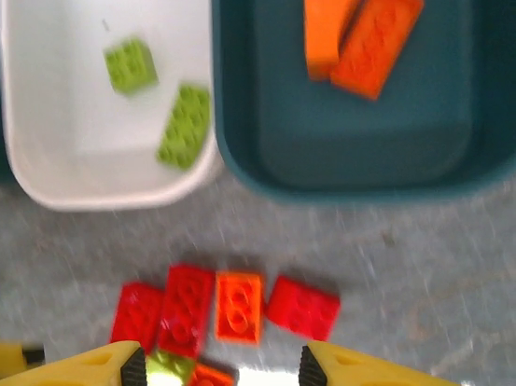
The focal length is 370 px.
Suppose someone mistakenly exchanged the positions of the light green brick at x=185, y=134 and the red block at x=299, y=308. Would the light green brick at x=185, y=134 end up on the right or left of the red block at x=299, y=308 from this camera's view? right
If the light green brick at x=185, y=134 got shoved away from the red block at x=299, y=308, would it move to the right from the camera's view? no
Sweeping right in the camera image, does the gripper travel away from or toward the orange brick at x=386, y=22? toward
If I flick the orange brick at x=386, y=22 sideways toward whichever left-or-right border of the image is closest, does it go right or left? right
